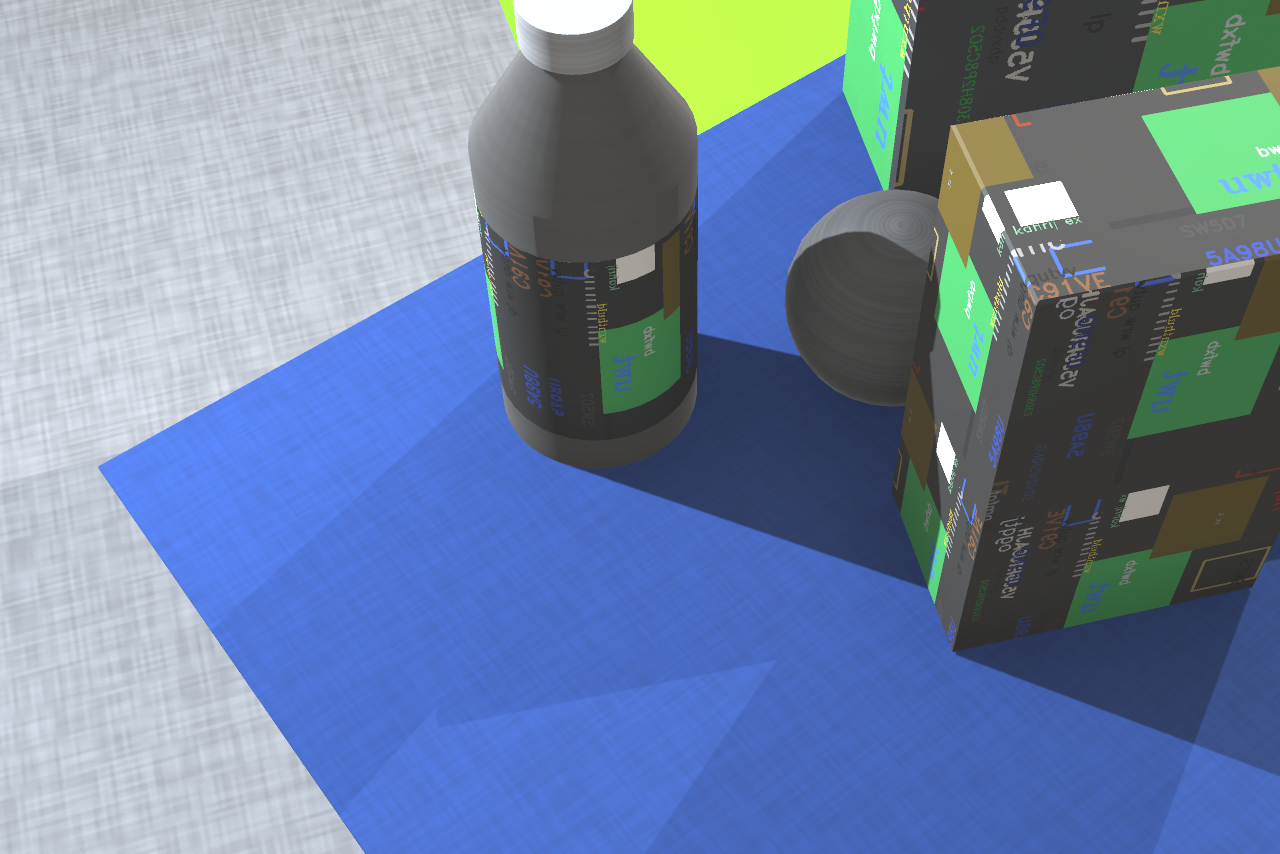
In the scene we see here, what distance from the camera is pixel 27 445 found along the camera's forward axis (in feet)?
4.53

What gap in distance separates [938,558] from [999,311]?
11.4cm

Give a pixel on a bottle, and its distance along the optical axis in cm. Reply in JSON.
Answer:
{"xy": [589, 236], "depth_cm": 46.7}

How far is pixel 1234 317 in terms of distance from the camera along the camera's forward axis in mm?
408

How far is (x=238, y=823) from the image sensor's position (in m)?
1.19

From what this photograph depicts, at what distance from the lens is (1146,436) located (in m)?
0.44

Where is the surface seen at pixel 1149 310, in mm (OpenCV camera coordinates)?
(114, -26, 398)

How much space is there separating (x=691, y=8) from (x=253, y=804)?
0.72 m

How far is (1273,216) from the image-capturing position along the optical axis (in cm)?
40.0

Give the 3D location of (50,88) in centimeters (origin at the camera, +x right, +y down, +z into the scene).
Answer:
(-53.9, -31.0, 162.0)

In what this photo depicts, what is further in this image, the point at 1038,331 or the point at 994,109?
the point at 994,109

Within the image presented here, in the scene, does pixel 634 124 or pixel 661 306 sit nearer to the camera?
pixel 634 124

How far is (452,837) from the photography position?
18.96 inches

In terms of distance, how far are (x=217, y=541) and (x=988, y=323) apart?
0.25m

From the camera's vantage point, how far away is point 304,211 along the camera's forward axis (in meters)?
1.52

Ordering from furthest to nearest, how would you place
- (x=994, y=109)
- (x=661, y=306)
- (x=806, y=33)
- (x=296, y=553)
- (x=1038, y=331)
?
(x=806, y=33), (x=994, y=109), (x=296, y=553), (x=661, y=306), (x=1038, y=331)

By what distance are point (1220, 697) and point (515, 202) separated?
24.2 cm

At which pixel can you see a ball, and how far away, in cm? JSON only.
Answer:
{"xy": [863, 293], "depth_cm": 51.7}

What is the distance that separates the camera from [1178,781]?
0.49m
